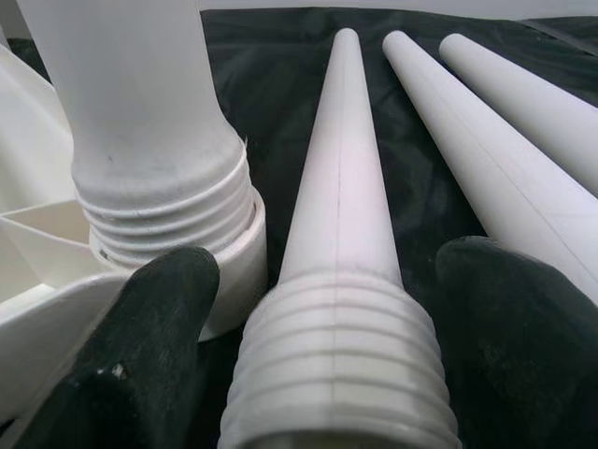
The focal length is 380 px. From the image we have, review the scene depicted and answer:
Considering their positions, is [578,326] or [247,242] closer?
[578,326]

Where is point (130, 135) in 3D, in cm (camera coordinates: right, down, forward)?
(-3.7, -1.8, 8.2)

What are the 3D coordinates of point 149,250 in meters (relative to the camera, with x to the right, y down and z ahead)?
(-0.038, 0.008, 0.095)

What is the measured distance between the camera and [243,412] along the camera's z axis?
7.0 centimetres

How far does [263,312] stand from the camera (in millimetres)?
87

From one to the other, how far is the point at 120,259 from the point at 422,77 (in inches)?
7.90

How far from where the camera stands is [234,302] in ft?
0.383

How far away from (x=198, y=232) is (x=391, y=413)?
0.060 metres

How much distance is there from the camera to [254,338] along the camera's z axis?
3.27 inches

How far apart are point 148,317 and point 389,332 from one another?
44 mm

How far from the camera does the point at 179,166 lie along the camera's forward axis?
0.087 meters

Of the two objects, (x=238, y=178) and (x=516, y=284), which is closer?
(x=516, y=284)

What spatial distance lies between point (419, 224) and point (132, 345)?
0.446 ft

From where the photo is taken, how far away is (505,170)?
0.140m

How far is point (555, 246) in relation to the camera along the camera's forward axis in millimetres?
107

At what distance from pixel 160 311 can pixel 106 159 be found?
3.9 centimetres

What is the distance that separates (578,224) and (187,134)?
0.111 meters

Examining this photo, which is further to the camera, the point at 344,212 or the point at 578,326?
the point at 344,212

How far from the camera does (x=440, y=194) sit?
0.608 ft

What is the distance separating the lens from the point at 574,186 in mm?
125

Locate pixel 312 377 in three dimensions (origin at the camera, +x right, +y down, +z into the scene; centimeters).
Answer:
(0.2, 2.8, 6.7)
